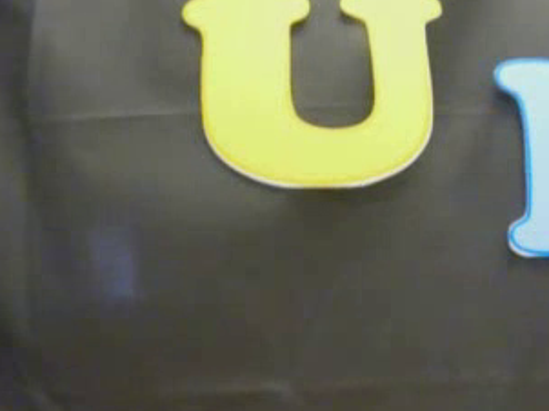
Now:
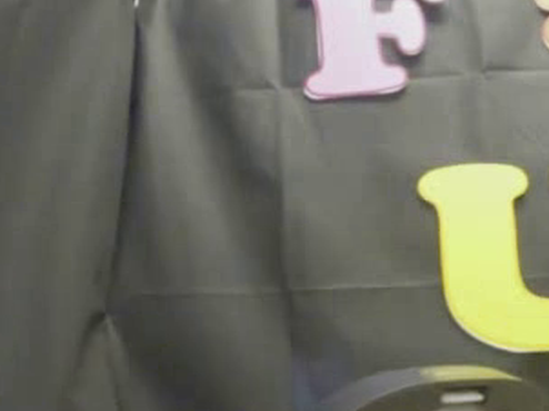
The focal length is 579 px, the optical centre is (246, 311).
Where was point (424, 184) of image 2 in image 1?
[189, 9]
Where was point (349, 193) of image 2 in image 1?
[107, 22]
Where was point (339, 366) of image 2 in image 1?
[78, 202]
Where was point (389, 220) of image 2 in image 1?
[149, 48]
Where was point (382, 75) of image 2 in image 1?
out of view
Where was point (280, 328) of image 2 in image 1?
[14, 172]
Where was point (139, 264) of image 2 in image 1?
out of view
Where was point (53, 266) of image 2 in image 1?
out of view
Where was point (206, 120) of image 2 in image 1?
out of view
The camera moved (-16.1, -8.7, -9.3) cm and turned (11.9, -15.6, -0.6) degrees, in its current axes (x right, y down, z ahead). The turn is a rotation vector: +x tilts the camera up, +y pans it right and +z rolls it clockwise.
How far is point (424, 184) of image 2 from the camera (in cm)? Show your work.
Same point in image 1: (189, 9)
Lens distortion: too large to triangulate
Depth ≈ 88.4 cm
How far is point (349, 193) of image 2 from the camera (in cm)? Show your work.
Same point in image 1: (107, 22)
Lens distortion: too large to triangulate
Depth ≈ 93.1 cm
